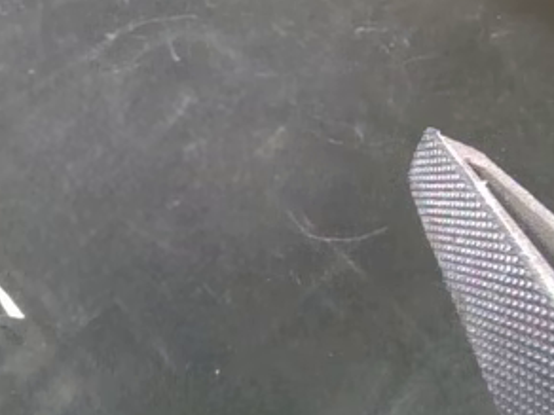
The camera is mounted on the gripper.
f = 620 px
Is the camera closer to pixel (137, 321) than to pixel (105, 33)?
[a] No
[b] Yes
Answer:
[b]
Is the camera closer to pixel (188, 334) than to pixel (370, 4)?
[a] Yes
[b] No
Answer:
[a]
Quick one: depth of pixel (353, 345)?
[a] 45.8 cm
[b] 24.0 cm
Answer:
[b]
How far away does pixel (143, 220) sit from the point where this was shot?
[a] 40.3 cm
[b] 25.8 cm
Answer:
[b]
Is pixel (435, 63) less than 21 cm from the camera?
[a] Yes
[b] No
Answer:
[b]
